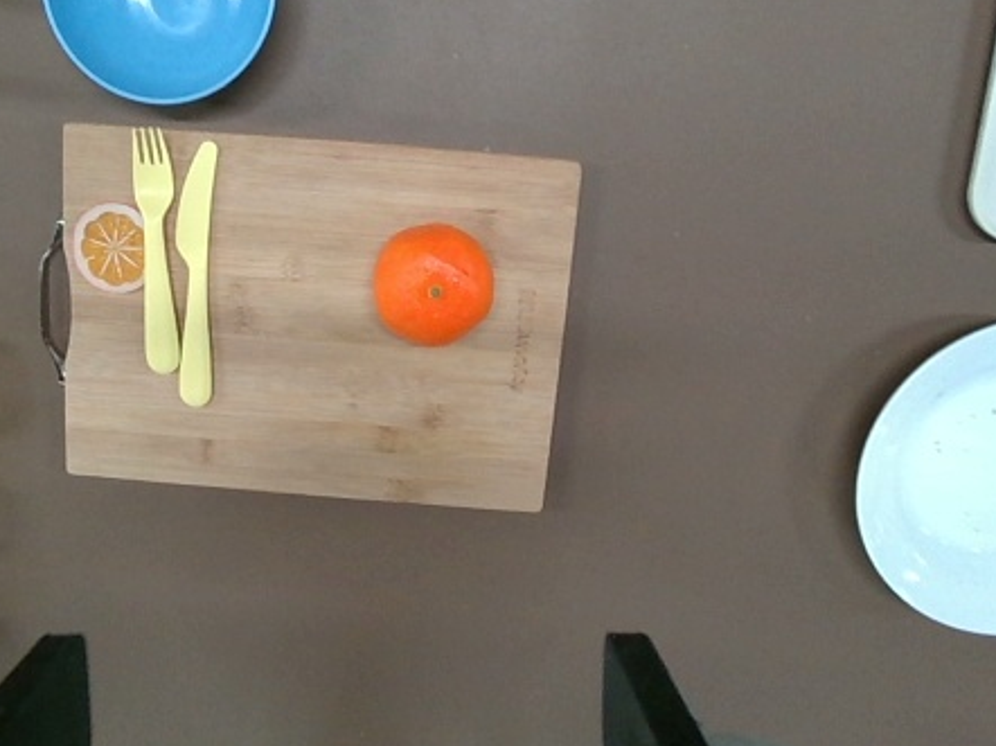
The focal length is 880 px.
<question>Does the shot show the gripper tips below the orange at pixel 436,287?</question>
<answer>Yes.</answer>
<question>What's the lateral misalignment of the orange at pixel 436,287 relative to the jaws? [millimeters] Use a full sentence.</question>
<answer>Taken left-right from the claw, the orange at pixel 436,287 is located 28 mm to the right.</answer>
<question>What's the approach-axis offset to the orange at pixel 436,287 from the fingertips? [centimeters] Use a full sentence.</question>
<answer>The along-axis distance from the fingertips to the orange at pixel 436,287 works out to 35.3 cm.</answer>
